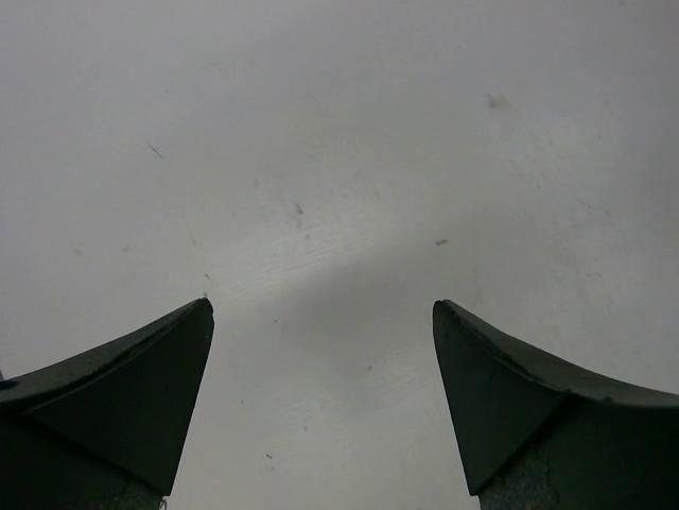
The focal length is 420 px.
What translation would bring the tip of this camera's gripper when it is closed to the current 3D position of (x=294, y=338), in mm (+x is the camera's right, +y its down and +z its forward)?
(-33, 49, 199)

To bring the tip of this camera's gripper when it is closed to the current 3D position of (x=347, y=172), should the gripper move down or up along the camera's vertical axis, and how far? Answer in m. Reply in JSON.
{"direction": "up", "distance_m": 0.091}

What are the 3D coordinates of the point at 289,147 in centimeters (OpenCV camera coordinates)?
(-4.3, -9.6, 35.1)

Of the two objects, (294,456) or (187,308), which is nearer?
(187,308)

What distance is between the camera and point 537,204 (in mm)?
352

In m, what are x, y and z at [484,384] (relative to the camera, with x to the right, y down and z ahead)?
(0.034, 0.029, 0.097)

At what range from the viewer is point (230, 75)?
0.351 m

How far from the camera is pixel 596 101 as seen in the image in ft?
1.154

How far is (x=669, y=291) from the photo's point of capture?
0.352 metres

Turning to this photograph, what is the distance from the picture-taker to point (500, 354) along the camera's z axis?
0.301 feet

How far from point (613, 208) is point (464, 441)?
32.6 cm

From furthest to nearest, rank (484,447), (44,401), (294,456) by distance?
(294,456)
(484,447)
(44,401)

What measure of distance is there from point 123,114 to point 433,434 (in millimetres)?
381

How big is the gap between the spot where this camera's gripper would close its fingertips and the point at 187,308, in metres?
0.048

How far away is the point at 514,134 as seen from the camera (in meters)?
0.352

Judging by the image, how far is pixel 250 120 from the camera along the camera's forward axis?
35.1cm

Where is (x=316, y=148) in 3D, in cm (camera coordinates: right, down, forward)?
(-2.0, -9.5, 35.1)

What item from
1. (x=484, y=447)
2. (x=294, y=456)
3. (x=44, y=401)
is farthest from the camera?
(x=294, y=456)

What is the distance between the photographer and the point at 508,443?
0.275ft

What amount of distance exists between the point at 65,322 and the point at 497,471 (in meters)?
0.371

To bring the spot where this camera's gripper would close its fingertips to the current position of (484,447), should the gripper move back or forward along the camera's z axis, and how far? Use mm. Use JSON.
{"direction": "back", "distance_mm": 52}

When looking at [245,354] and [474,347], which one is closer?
[474,347]

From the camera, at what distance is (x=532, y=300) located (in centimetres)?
35.1

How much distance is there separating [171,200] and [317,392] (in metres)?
0.205

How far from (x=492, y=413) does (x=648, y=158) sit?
0.369 m

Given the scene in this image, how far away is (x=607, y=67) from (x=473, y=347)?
0.370m
